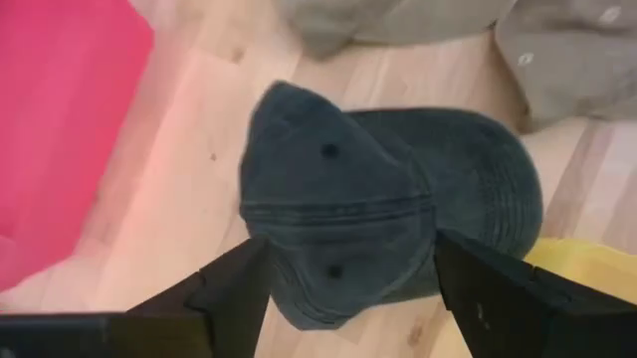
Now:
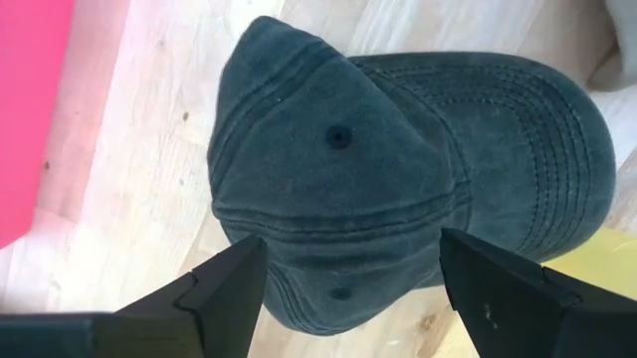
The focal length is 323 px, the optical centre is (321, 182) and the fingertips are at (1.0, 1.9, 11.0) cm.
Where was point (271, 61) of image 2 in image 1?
[284, 105]
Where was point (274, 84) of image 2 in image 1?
[286, 119]
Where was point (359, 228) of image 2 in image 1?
[347, 214]
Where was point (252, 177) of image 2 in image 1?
[270, 180]
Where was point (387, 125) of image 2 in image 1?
[365, 146]
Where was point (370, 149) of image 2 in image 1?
[353, 160]
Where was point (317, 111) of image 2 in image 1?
[315, 135]
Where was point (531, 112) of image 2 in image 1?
[471, 147]
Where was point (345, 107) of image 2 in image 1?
[335, 133]
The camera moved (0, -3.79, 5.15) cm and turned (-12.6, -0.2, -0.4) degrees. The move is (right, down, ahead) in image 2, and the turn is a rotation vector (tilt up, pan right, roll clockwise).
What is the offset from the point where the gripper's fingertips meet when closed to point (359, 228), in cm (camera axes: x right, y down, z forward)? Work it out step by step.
Same point in image 1: (347, 214)
Lens distortion: small
Corrected for the turn = (347, 214) rotated by (12.6, 0.2, 0.4) degrees = (348, 143)
Parallax in y = 143 - 228 = -85 px
Pixels from centre = 143 - 182 = -39 px
Depth = (focal length · move down - pixels from centre · move ahead) / parallax = (323 · (-3.79) - (-39) · 5.15) / (-85) = (-1224.17 - (-200.85)) / (-85) = -1023.32 / (-85) = 12.0 cm
Right of the camera = (x - centre x) · depth / focal length = (359 - 321) · 12.0 / 323 = 1.4 cm
Down from the camera = (y - centre y) · depth / focal length = (228 - 182) · 12.0 / 323 = 1.7 cm
Offset = (right, down, depth) - fingertips = (1.4, 1.7, 12.0) - (1.0, 1.9, 11.0) = (0.4, -0.2, 1.0) cm
Between the fingers? maybe
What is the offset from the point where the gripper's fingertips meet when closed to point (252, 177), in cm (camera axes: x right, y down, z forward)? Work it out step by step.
Same point in image 1: (270, 180)
Lens distortion: small
Corrected for the turn = (270, 180) rotated by (12.6, 0.2, 0.4) degrees = (270, 107)
Parallax in y = 107 - 177 = -70 px
Pixels from centre = 107 - 182 = -75 px
Depth = (focal length · move down - pixels from centre · move ahead) / parallax = (323 · (-3.79) - (-75) · 5.15) / (-70) = (-1224.17 - (-386.25)) / (-70) = -837.92 / (-70) = 12.0 cm
Right of the camera = (x - centre x) · depth / focal length = (252 - 321) · 12.0 / 323 = -2.6 cm
Down from the camera = (y - centre y) · depth / focal length = (177 - 182) · 12.0 / 323 = -0.2 cm
Offset = (right, down, depth) - fingertips = (-2.6, -0.2, 12.0) - (1.0, 1.9, 11.0) = (-3.6, -2.1, 1.0) cm
Between the fingers? no
